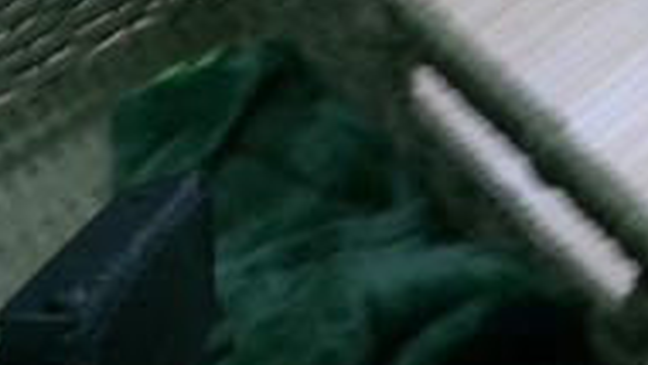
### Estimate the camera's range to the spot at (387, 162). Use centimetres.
25.3

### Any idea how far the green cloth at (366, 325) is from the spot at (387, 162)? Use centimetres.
8.7

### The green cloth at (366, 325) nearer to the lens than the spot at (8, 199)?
Yes

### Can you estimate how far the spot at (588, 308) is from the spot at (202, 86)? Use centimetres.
15.5

